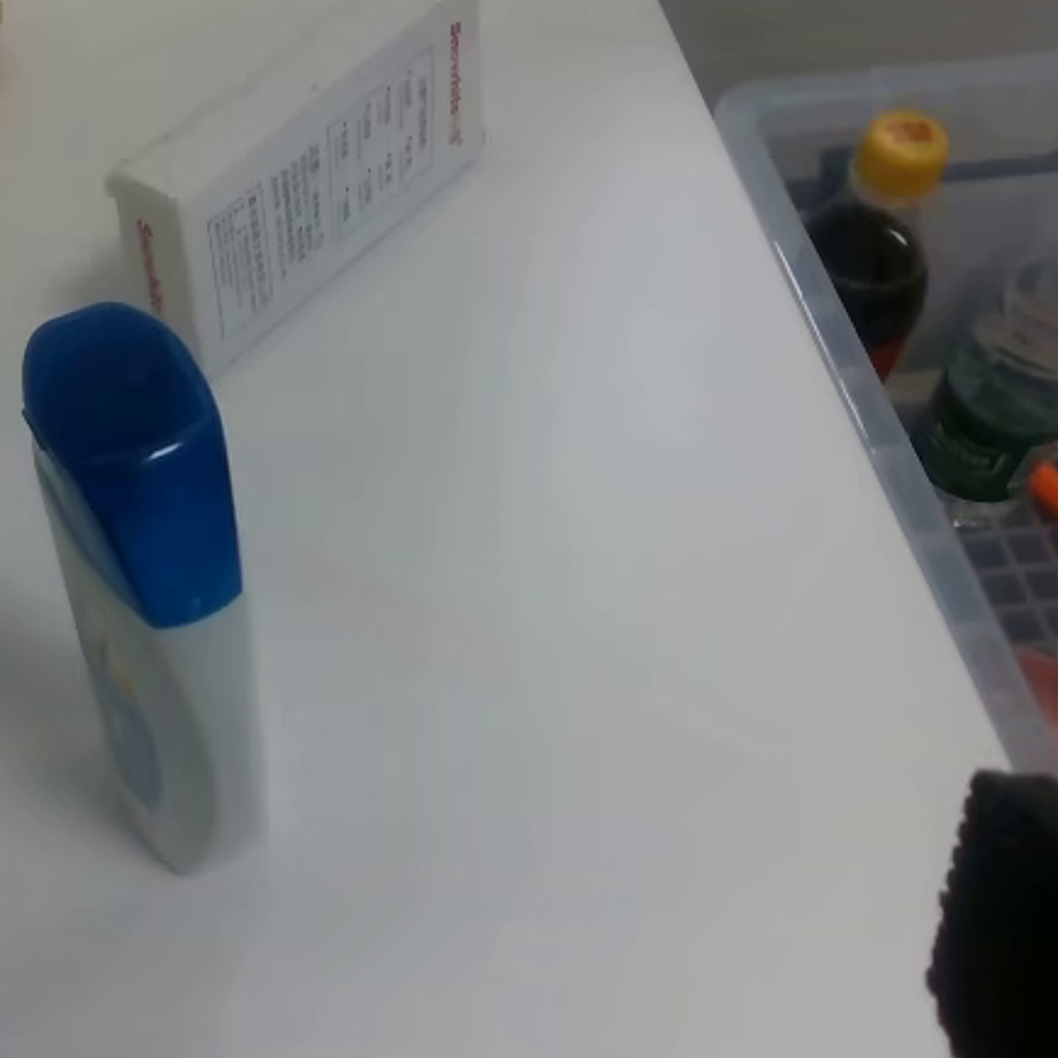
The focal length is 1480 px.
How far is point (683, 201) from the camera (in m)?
0.557
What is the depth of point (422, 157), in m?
0.533
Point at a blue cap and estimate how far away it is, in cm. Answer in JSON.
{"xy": [120, 405], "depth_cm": 27.2}
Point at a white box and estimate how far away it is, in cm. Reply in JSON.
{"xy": [271, 186], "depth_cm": 46.6}
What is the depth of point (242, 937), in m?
0.385
